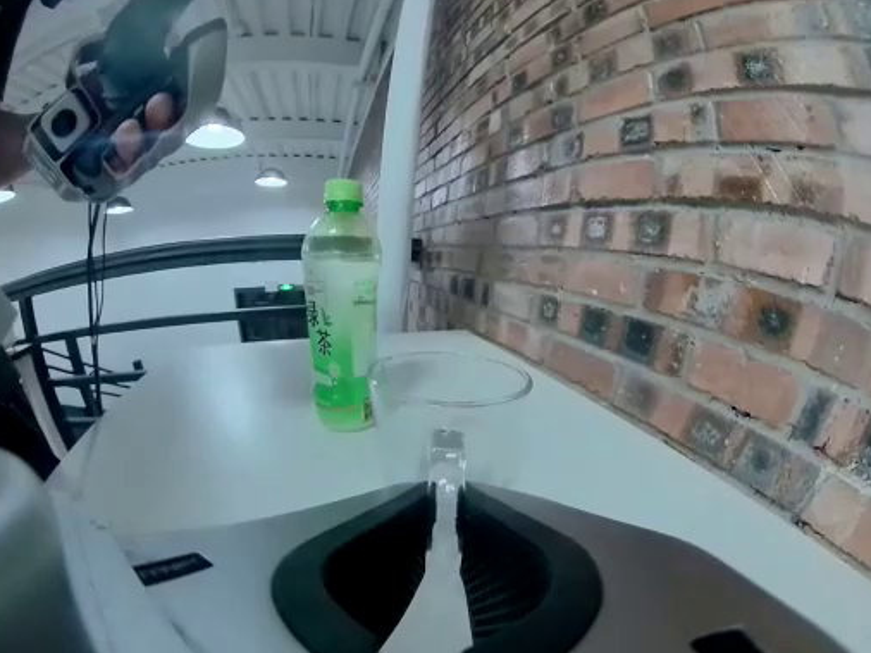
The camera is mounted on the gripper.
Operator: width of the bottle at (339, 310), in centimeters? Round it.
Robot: 6 centimeters
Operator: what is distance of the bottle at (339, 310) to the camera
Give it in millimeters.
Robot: 208 millimeters
